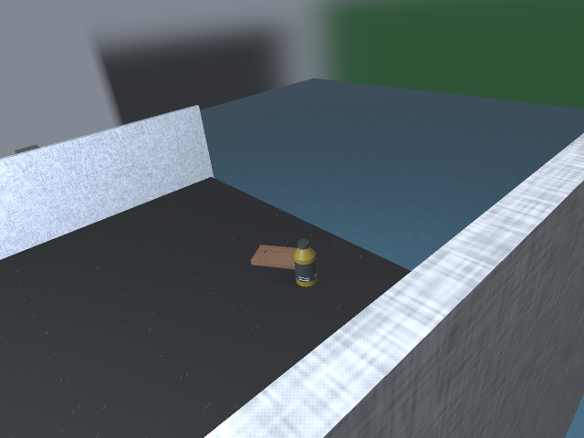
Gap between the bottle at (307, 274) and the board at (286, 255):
0.026 m
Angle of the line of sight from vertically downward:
60°
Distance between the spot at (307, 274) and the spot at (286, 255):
0.143 m
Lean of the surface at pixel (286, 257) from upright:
90°
